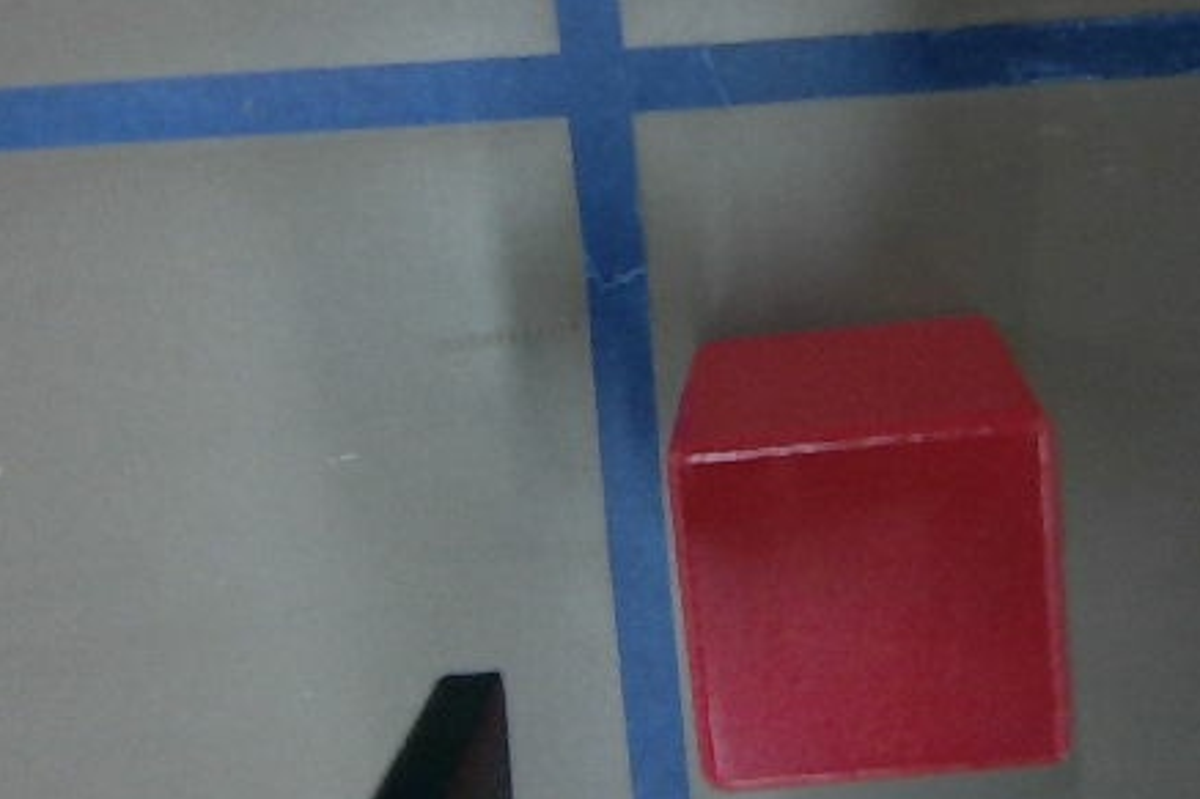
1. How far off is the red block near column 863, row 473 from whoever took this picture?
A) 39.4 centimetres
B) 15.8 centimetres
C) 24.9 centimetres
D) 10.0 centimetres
B) 15.8 centimetres
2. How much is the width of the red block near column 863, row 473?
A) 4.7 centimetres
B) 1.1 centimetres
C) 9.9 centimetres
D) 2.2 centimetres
A) 4.7 centimetres
